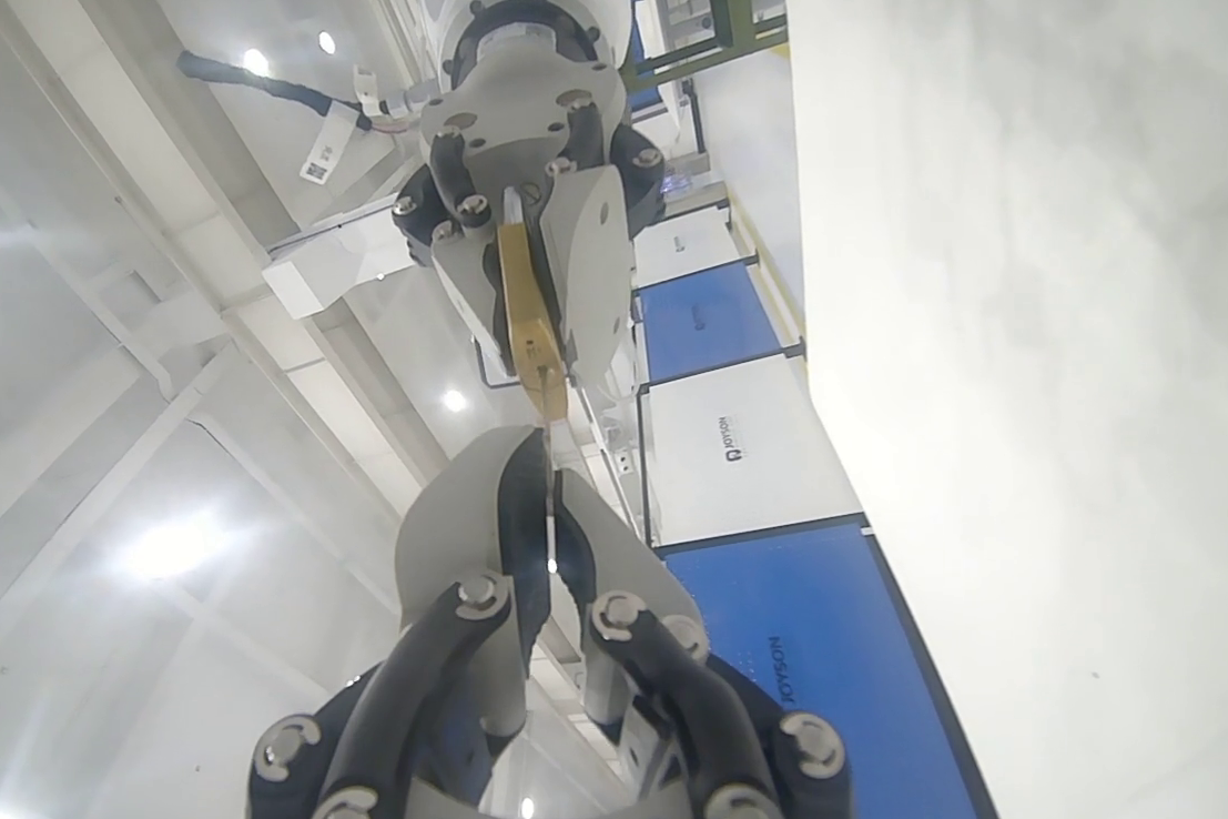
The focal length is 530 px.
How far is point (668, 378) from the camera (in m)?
3.769
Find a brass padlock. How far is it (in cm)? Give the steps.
Location: (526, 315)
Opposite edges: (500, 225), (554, 422)
Size in the image = sqrt((554 - 500)^2 + (422 - 225)^2) = 204 px
True size ≈ 5.1 cm
Depth = focal length * true size / size in the image = 530 * 5.1 / 204 = 13.2 cm
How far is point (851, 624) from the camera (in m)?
2.152
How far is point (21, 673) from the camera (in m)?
2.228
